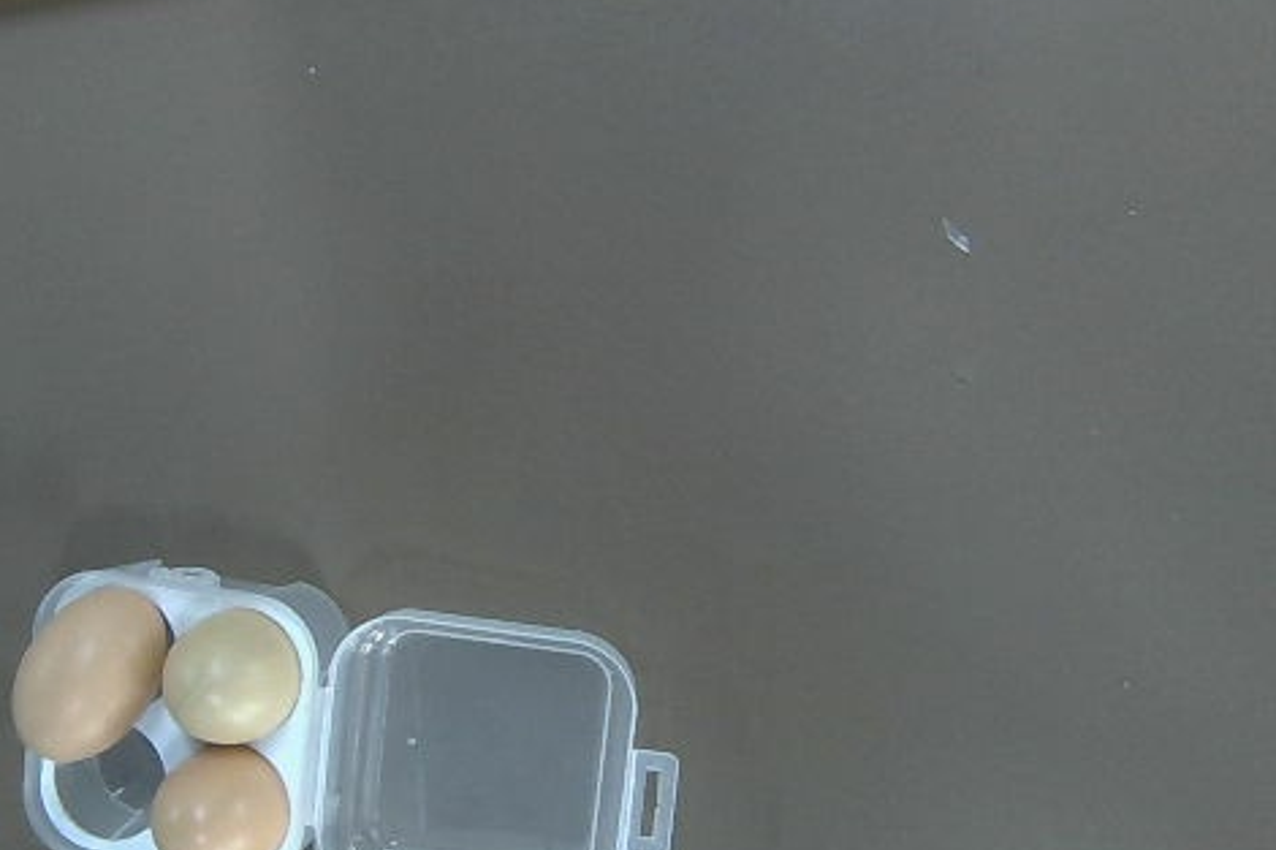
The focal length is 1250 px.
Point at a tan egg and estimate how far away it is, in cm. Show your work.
Pixel: (88, 682)
Opposite edges: (30, 749), (148, 600)
Size in pixels = √((148 − 30)² + (749 − 600)²) = 190 px
True size ≈ 5.9 cm
Depth = focal length × true size ÷ size in pixels = 1250 × 5.9 ÷ 190 = 38.8 cm
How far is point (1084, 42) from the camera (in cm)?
38.4
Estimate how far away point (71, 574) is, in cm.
46.5
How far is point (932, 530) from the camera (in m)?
0.41
